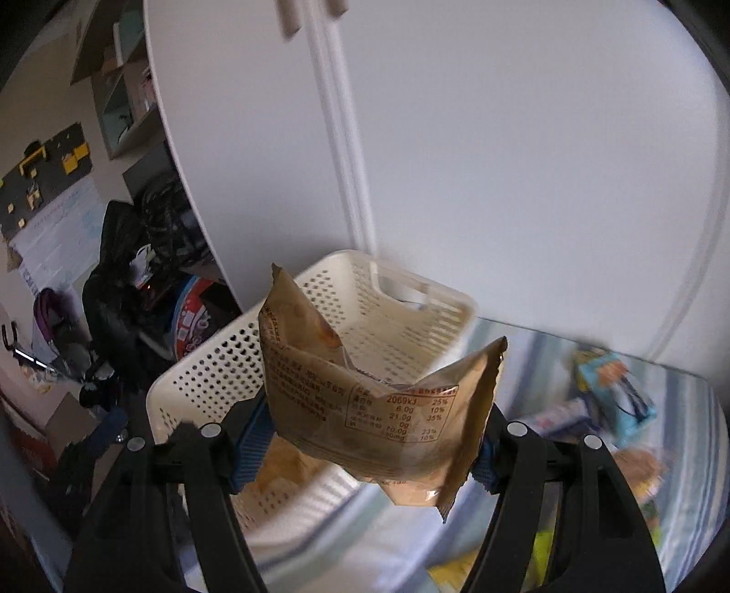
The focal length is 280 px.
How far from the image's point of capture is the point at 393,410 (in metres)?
0.072

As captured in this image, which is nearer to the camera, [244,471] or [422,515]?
[244,471]

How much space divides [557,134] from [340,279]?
29.0cm

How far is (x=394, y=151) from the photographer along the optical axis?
10.45 inches

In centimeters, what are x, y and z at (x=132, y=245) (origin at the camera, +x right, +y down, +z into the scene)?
(-133.5, -32.2, 120.1)

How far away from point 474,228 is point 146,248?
138.4cm

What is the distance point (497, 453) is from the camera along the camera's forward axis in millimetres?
69

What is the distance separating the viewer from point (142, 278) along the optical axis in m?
0.978

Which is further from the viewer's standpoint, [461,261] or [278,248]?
[278,248]

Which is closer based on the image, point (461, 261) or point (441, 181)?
point (441, 181)

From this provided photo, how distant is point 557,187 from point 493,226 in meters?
0.083

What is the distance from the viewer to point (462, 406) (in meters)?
0.075

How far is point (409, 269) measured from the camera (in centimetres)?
36.1

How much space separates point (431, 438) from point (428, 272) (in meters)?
0.292

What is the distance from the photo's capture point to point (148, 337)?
92.5 centimetres

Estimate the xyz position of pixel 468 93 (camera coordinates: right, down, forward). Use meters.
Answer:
(0.094, -0.185, 0.188)

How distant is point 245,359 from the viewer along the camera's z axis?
289 millimetres
